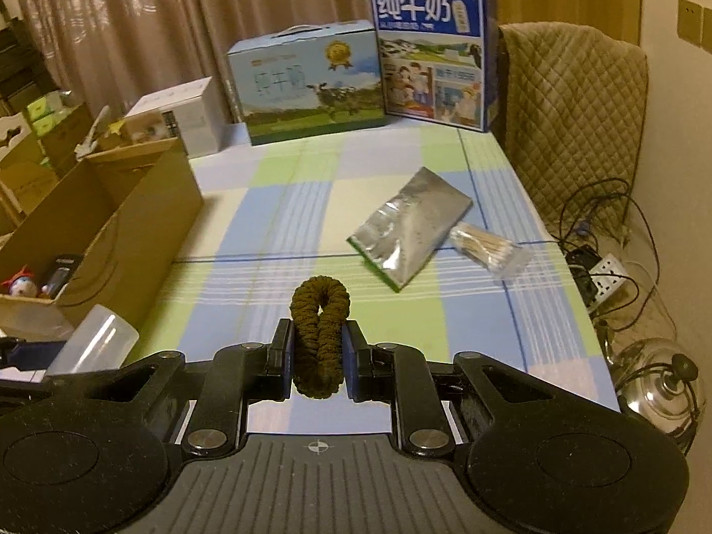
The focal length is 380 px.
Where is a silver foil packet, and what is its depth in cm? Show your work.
Location: (404, 232)
Edges: (388, 200), (436, 248)
Apparent span = √((436 − 388)² + (248 − 200)²) = 68 px
Physical span ≈ 8.2 cm
Distance = focal length × physical span / apparent span = 380 × 8.2 / 68 = 45.8 cm
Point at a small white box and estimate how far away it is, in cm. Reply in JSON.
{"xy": [190, 109], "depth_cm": 68.2}
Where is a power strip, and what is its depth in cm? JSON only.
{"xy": [606, 285], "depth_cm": 62.0}
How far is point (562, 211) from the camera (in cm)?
79.5
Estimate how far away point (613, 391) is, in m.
0.26
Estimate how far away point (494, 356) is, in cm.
32.5
